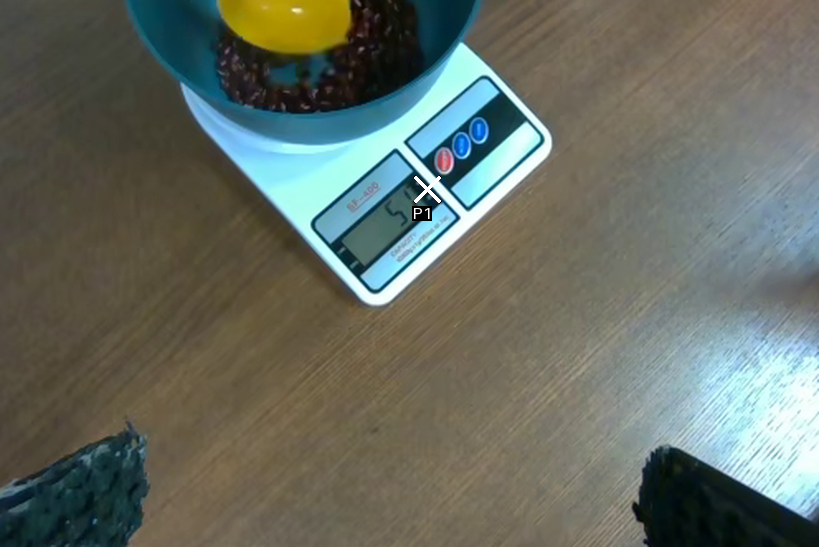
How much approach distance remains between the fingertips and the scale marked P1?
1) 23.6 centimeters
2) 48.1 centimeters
1)
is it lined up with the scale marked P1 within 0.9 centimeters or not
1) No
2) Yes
1)
